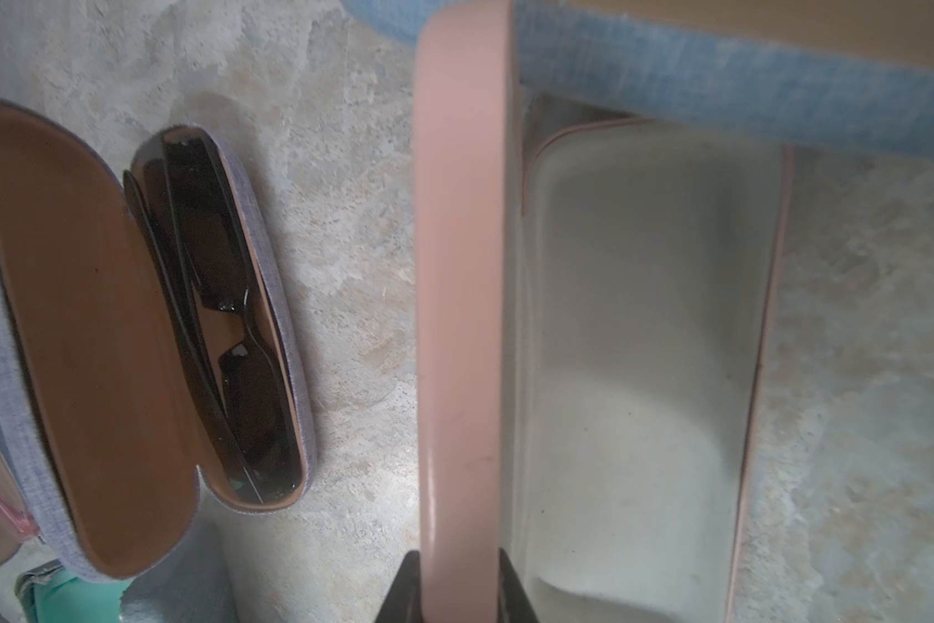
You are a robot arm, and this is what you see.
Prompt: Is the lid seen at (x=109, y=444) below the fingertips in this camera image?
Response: No

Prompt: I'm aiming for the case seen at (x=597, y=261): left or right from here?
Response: Right

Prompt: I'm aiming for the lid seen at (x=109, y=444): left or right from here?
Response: Left

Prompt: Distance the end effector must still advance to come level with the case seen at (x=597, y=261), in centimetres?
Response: 6.6 centimetres

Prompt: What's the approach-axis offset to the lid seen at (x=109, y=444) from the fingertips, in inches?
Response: 1.7 inches

